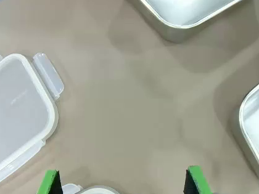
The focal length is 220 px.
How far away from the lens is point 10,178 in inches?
9.90

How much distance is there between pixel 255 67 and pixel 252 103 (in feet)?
0.157

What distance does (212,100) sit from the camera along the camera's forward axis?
25.1cm

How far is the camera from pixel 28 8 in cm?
29.5

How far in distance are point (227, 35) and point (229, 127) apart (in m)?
0.118

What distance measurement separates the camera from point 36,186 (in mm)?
247

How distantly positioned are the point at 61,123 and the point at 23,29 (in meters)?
0.150

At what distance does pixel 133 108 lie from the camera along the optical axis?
0.840 ft

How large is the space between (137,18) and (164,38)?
45mm

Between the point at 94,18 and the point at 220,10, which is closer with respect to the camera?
the point at 220,10

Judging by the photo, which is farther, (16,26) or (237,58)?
(16,26)

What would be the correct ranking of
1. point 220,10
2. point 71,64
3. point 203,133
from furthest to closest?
point 71,64, point 203,133, point 220,10

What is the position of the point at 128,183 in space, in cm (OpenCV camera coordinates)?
(-0.1, 9.8, 24.1)

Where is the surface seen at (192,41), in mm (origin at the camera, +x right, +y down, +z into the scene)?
(78, -70, 266)

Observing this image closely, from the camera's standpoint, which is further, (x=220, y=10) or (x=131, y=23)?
(x=131, y=23)

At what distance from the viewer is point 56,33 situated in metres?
0.282

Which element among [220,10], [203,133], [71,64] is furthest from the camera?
[71,64]

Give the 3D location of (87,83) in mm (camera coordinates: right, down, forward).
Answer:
(-51, -16, 265)

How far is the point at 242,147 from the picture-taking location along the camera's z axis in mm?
231

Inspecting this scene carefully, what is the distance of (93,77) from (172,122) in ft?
0.349

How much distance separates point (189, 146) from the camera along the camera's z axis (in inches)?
9.58

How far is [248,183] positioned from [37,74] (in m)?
0.295

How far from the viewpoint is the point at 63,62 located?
0.273 meters
